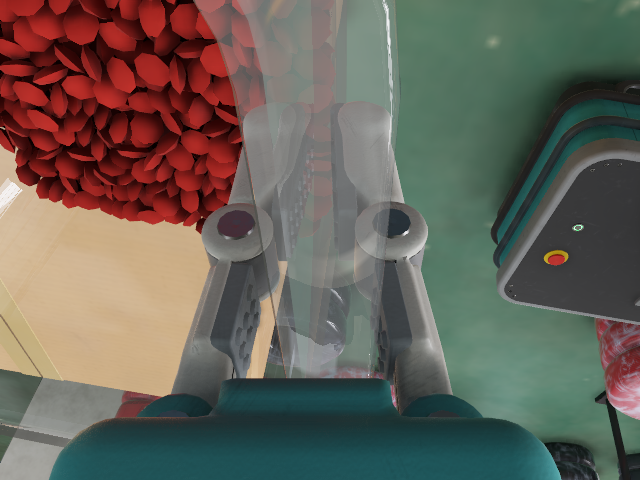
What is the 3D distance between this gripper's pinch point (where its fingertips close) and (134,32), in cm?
6.2

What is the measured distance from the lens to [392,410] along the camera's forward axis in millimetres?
65

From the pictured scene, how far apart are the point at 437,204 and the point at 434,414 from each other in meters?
1.408

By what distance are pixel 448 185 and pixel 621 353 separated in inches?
27.18

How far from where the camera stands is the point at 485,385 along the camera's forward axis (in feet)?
7.174

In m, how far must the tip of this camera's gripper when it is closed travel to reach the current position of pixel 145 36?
0.062

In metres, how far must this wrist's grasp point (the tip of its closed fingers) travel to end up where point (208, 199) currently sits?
0.080

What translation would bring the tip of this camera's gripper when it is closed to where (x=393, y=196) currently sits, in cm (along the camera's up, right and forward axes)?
(-0.9, 1.4, -1.8)

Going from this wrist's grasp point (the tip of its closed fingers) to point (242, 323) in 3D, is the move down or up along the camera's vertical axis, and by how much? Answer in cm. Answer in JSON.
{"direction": "down", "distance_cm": 3.1}

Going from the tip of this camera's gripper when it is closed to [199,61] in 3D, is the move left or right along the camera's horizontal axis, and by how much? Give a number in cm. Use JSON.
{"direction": "left", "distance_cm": 3.1}

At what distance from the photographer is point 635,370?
1427 mm

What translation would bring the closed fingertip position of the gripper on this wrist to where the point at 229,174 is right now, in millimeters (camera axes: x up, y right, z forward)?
(4, -29, 55)

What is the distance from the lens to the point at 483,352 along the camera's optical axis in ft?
6.536

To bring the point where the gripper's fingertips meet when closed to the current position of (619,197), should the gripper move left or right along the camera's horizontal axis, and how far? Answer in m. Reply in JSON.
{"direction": "right", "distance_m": 0.550}

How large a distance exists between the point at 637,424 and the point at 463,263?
52.17 inches

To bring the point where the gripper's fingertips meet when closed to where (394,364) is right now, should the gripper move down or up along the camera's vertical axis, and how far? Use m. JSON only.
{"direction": "down", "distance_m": 0.037}

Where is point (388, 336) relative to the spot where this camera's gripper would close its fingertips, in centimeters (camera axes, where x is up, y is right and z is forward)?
(-3.2, 1.1, -3.7)

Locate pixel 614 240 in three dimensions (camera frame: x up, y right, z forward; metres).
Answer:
(-0.001, 0.587, 1.075)

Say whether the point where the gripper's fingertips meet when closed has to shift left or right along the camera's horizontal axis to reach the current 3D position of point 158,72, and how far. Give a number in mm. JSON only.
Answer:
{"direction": "left", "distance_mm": 42}

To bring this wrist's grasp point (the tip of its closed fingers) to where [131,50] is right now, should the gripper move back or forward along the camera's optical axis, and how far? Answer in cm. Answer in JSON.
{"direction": "forward", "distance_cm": 2.7}
